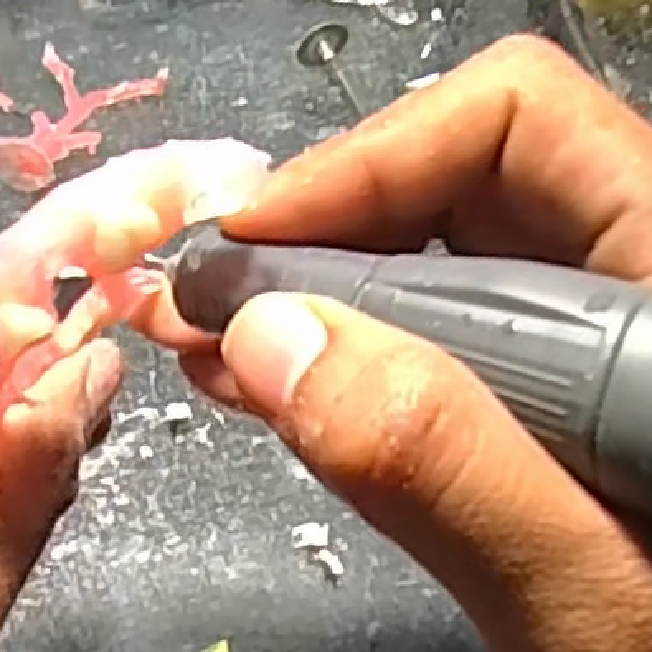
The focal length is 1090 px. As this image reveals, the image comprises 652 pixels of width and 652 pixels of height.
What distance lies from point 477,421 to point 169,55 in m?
0.31

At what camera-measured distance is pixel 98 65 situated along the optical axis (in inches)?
15.59

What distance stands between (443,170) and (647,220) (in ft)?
0.09

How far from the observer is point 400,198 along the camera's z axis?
0.507ft

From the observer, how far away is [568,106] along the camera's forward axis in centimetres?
14.6

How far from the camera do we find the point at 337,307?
0.469ft

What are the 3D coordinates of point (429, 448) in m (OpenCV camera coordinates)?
(0.012, 0.013, 0.123)

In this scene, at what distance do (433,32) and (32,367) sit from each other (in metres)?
0.29

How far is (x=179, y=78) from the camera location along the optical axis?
393 mm

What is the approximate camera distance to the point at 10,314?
0.14m

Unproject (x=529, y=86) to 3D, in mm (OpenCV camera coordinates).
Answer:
(28, -33, 147)

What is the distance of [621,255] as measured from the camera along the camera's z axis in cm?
14.6

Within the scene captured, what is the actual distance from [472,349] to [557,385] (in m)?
0.01

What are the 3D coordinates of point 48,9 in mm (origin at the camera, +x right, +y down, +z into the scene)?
(-111, -126, 421)

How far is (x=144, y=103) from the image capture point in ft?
1.25

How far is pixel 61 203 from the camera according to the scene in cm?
13.8
